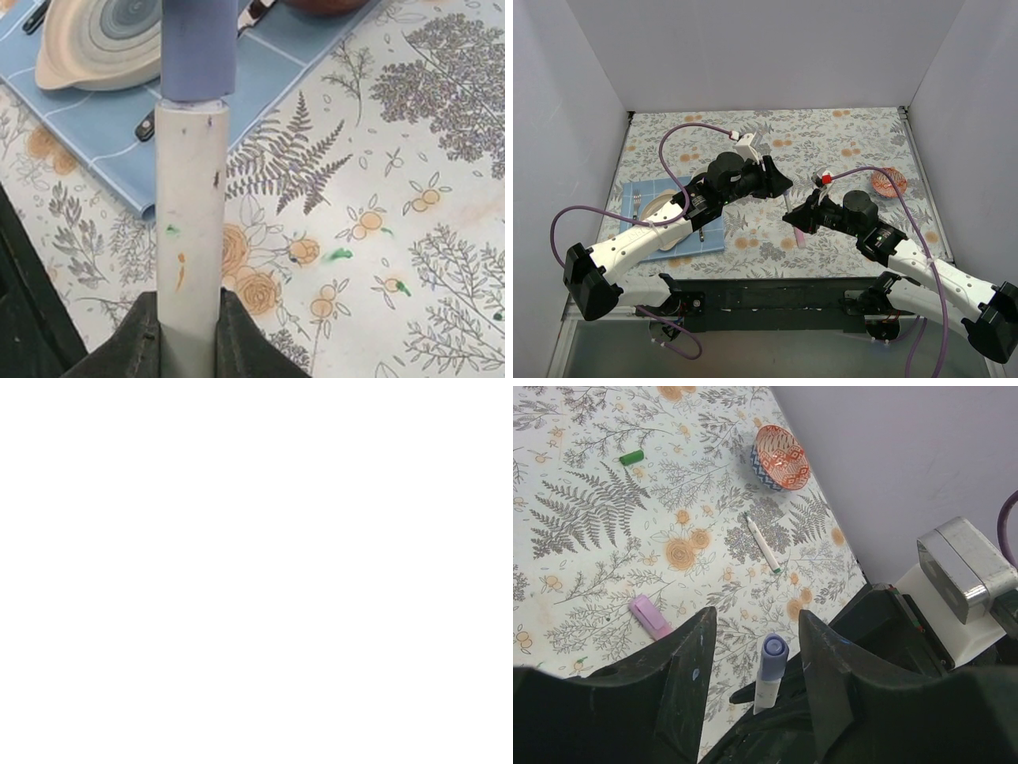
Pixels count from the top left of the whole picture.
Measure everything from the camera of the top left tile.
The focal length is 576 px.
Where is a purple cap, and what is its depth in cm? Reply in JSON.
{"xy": [199, 43], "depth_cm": 9.0}
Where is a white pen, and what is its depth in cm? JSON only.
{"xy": [193, 212], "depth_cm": 10.5}
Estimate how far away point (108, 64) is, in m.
0.488
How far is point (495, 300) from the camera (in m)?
0.297
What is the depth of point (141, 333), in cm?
11.1
